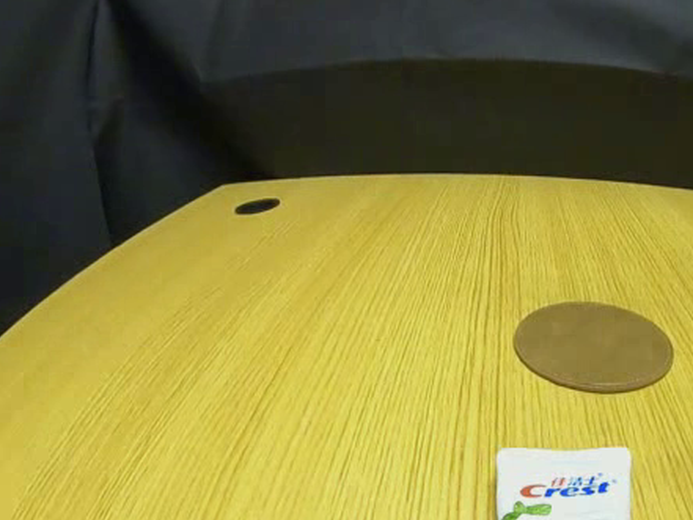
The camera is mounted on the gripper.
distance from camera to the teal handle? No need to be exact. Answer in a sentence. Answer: The camera can't see the teal handle from here.
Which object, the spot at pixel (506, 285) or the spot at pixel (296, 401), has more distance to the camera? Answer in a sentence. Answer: Comparing the spot at pixel (506, 285) with the spot at pixel (296, 401), the object at greater depth is the spot at pixel (506, 285).
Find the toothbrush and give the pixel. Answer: The camera can't see the toothbrush from here.
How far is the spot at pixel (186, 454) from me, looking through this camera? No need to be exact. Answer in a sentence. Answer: The camera's distance to the spot at pixel (186, 454) comes out to 21 cm.
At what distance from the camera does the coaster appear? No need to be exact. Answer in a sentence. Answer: The distance from the camera to the coaster is 24 cm.
